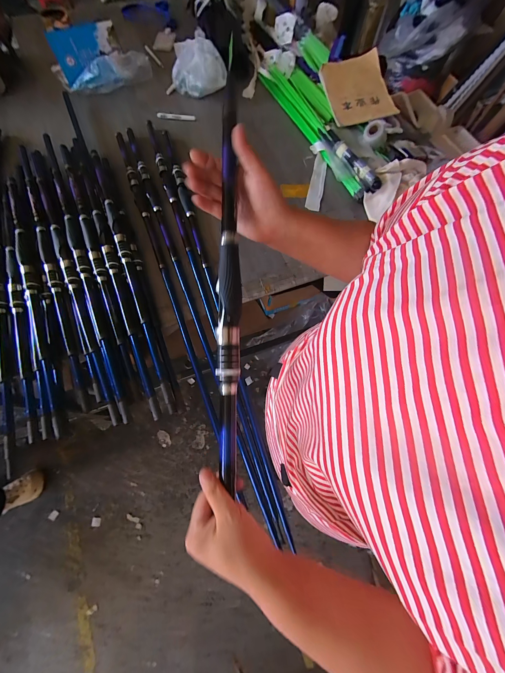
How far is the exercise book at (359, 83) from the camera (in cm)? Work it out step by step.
Endpoints: (344, 60), (367, 122)
Actual size ≈ 21.4 cm
Size in the image = √((367 − 344)² + (122 − 60)²) = 66 px
Focal length ≈ 250 px
Distance = focal length × actual size ÷ size in the image = 250 × 21.4 ÷ 66 = 81.1 cm
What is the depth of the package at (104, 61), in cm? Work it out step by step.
Endpoints: (51, 69), (151, 69)
Actual size ≈ 32.3 cm
Size in the image = 151 − 51 = 100 px
Distance = focal length × actual size ÷ size in the image = 250 × 32.3 ÷ 100 = 80.7 cm
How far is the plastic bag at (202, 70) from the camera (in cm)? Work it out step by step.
Endpoints: (198, 35), (198, 98)
Actual size ≈ 21.0 cm
Size in the image = 98 − 35 = 63 px
Distance = focal length × actual size ÷ size in the image = 250 × 21.0 ÷ 63 = 83.3 cm
